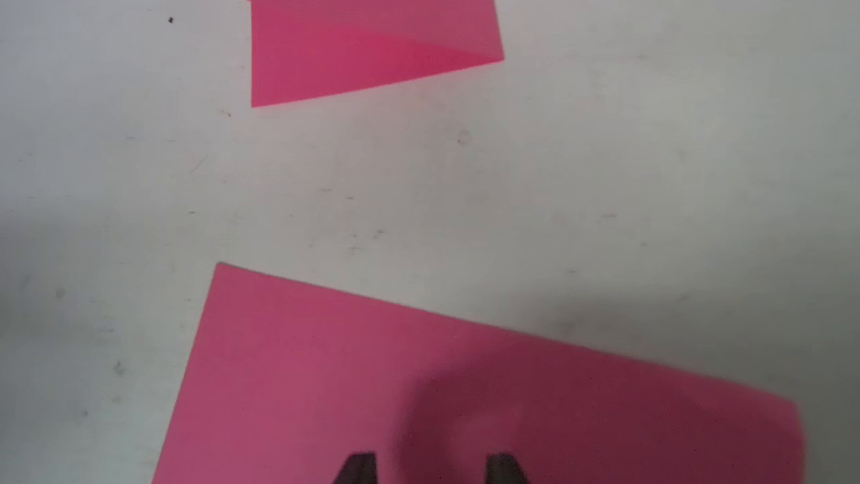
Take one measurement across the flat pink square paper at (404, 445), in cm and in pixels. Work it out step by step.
Actual size ≈ 15.4 cm
Edge pixels: (163, 445), (804, 445)
Apparent size = 804 − 163 = 641 px
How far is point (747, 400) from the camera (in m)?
0.10
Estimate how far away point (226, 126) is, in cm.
14.3
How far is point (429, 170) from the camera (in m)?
0.13
